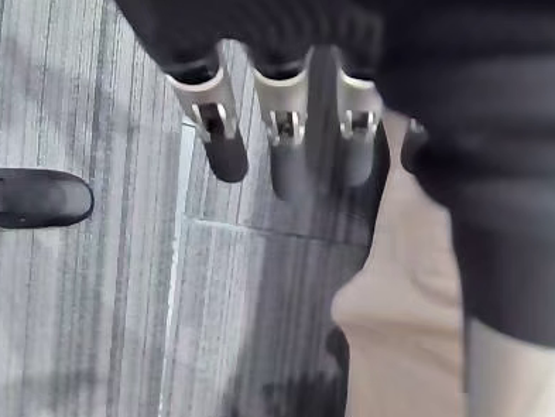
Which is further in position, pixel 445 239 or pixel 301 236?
pixel 301 236

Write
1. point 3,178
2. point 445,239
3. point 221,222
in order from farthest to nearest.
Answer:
1. point 221,222
2. point 3,178
3. point 445,239

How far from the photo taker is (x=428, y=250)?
376mm

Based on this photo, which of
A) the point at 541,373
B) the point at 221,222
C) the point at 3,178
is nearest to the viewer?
the point at 541,373

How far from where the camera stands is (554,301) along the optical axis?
0.055 m

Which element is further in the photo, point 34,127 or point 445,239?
point 34,127

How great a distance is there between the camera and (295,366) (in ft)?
2.141

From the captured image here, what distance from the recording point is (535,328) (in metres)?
0.057

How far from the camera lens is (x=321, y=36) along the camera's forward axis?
0.253ft

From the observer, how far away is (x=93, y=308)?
0.564m

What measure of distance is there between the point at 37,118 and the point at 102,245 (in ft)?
0.536

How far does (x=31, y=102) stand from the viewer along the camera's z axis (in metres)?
0.548

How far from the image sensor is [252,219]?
634 mm

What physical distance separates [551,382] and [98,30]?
624mm

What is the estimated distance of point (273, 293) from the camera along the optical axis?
64.3 cm

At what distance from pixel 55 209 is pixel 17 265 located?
0.264ft

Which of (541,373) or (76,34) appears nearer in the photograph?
(541,373)

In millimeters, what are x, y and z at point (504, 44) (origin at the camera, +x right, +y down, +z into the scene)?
(28, -20, 51)

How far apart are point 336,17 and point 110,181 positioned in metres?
0.548

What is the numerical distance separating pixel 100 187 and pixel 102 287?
127mm

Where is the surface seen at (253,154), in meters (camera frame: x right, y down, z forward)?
(-0.032, -0.077, 0.638)

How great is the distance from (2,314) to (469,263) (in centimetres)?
59.6

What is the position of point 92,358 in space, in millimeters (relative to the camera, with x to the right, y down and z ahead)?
(-233, 192, 562)
